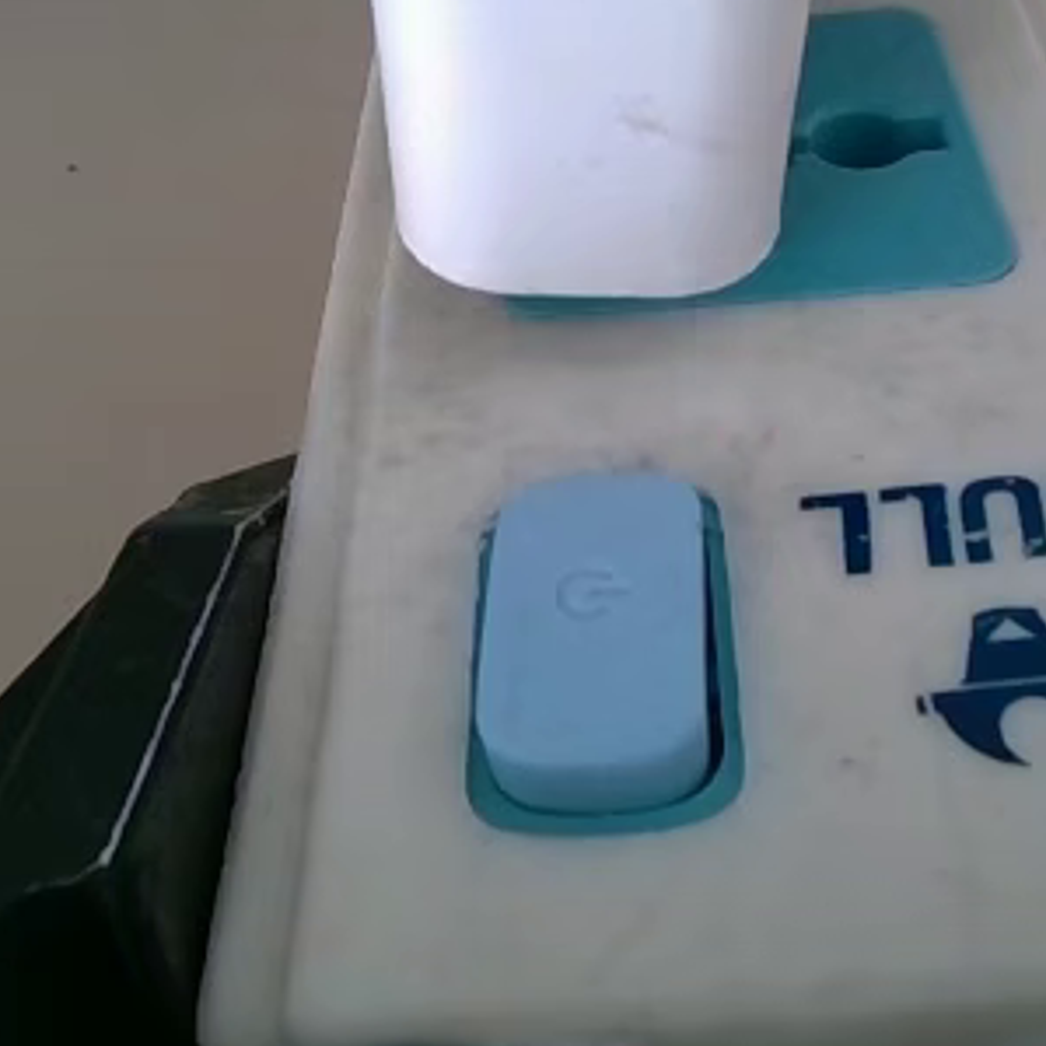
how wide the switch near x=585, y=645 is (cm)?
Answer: 1.2cm
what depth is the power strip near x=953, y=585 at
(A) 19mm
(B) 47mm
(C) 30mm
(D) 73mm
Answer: D
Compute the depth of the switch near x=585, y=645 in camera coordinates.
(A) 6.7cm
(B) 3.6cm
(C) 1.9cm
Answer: A
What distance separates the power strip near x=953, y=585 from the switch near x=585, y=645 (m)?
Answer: 0.020m
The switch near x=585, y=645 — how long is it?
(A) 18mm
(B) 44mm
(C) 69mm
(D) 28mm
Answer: A
